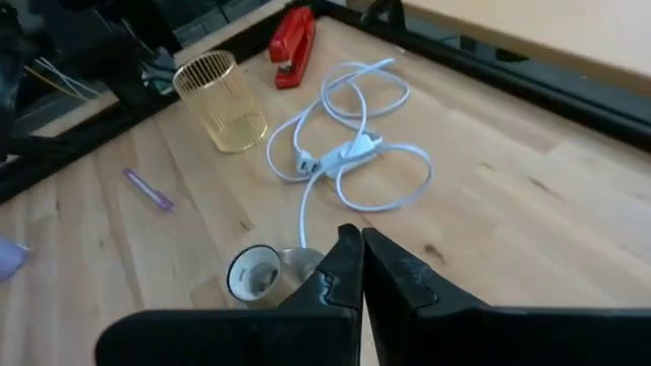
What is the distance between the camera and the surface at (83, 232)? Report lengths in cm. Roughly is fine. Answer in JSON.
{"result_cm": 41}
The surface at (16, 277) — depth? Report lengths in cm. Roughly is fine. Answer in JSON.
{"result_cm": 39}
From the surface at (83, 232), how far is the surface at (596, 227)? Report lengths in cm. Roughly is fine. Answer in JSON.
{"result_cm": 55}
I'd like the distance from the camera to the surface at (476, 249). Report lengths in cm. Roughly is fine. Answer in JSON.
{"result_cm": 27}
